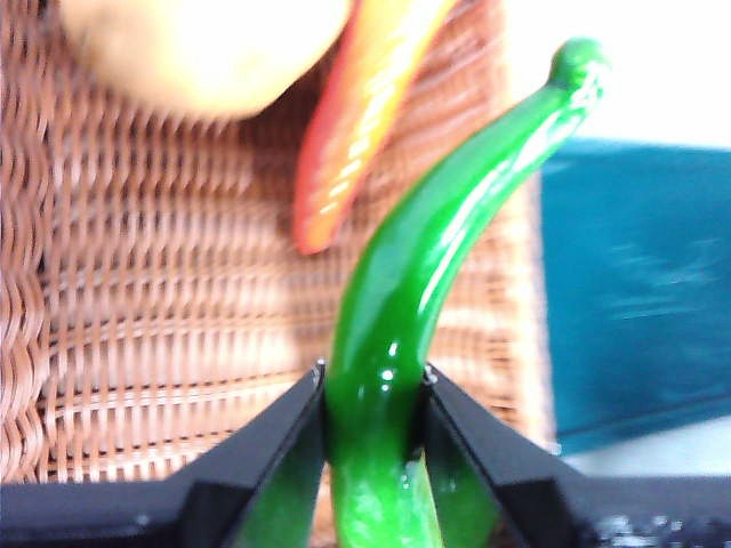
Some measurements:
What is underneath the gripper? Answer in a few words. A woven wicker basket
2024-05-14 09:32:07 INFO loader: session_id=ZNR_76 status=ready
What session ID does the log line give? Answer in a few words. ZNR_76
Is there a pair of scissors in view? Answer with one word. No
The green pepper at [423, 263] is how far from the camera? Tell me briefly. That's 10.1 cm.
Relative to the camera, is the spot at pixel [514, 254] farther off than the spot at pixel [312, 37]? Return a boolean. true
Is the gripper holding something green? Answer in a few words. Yes, it is
